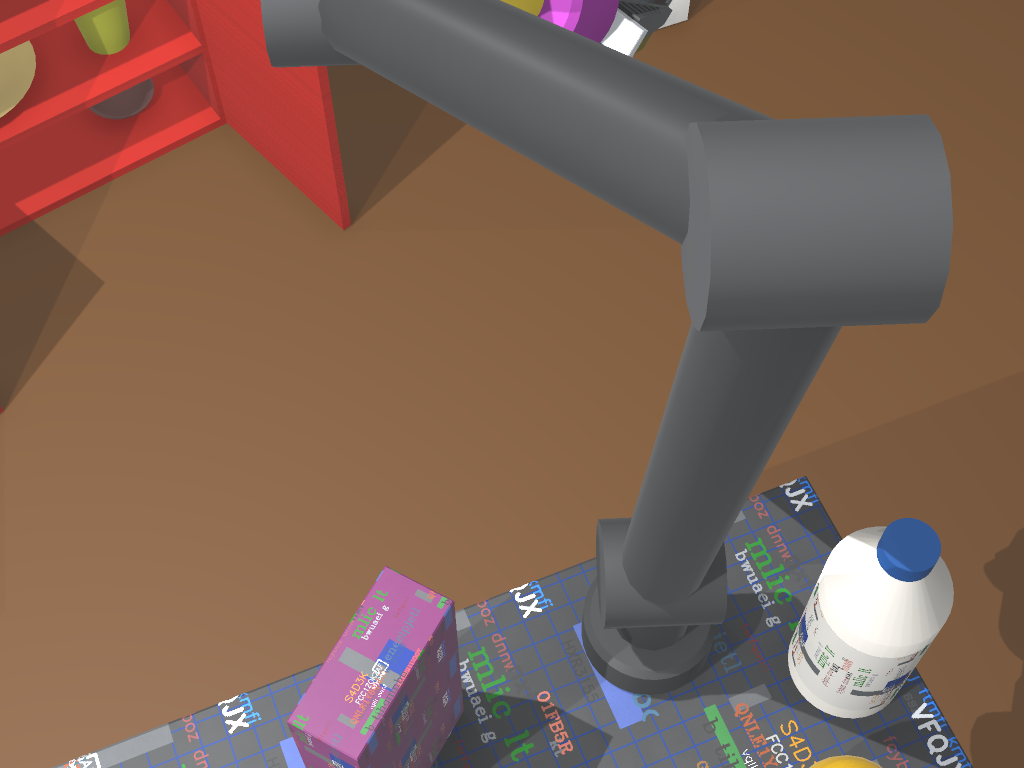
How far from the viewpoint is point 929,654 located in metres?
1.790

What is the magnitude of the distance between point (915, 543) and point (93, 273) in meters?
1.536

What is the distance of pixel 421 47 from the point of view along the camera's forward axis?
1.835ft

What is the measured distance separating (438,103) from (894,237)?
0.216m

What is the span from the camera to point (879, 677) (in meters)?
0.834

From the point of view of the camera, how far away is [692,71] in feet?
7.384

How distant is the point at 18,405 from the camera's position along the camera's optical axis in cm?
196.1

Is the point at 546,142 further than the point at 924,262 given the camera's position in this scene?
Yes

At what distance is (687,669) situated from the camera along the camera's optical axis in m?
0.880

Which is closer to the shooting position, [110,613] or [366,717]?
[366,717]

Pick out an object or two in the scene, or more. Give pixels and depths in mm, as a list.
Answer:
- box [385,683]: 727 mm

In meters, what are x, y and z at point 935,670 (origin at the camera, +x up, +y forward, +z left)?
(-0.340, 1.780, -0.502)

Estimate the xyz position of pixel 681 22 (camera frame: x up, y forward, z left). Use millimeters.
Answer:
(554, 2300, -260)

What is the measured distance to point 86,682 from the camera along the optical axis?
177.3cm

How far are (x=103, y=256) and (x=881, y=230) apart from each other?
5.926 ft

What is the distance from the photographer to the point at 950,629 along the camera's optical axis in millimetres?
1806

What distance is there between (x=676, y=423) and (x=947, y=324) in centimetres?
154.2

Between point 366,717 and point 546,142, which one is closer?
point 546,142
